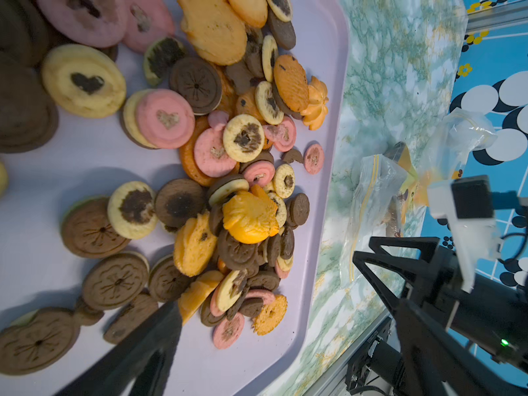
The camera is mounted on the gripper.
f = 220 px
Up-down offset from the TCP line to the lavender tray at 60,171, per the wrist camera?
A: up by 0.044 m B: down by 0.044 m
A
Project the fingertip-to-lavender tray at 60,171 vector onto the approach axis: how long is it?
A: 0.084 m B: 0.041 m
B
is the lavender tray at 60,171 more right than the gripper fingers
A: No B: Yes
A
